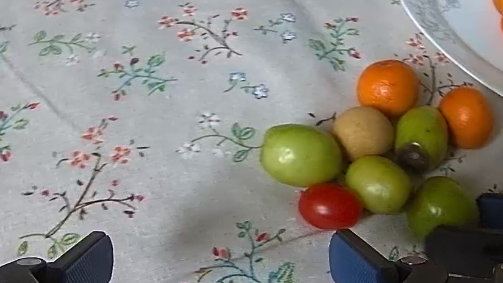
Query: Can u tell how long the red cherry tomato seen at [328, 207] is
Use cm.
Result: Approximately 2.7 cm
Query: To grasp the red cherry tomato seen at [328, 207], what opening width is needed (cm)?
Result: Approximately 1.9 cm
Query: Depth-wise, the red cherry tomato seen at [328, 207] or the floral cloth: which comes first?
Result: The red cherry tomato
